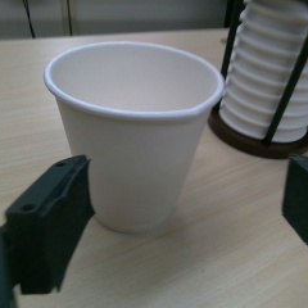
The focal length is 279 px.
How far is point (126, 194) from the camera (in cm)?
14.6
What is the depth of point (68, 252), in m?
0.079
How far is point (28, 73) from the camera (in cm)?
34.2
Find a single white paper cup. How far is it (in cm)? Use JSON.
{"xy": [132, 128], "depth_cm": 11.4}
